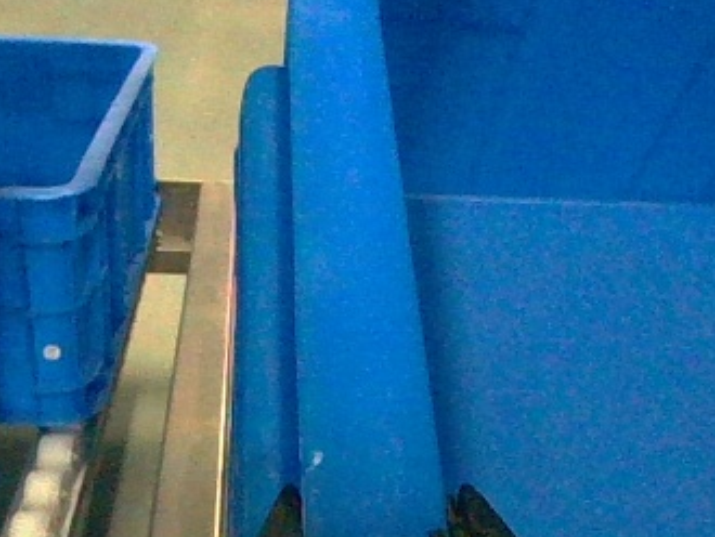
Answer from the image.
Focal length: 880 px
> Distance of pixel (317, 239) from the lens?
11.0 cm
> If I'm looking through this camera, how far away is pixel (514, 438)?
27.9 cm
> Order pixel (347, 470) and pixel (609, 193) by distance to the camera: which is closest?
pixel (347, 470)
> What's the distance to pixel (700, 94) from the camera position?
30.5 cm
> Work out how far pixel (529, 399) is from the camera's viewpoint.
28.8 cm
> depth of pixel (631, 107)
30.7 cm
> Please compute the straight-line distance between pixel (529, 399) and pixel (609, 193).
9.9 cm
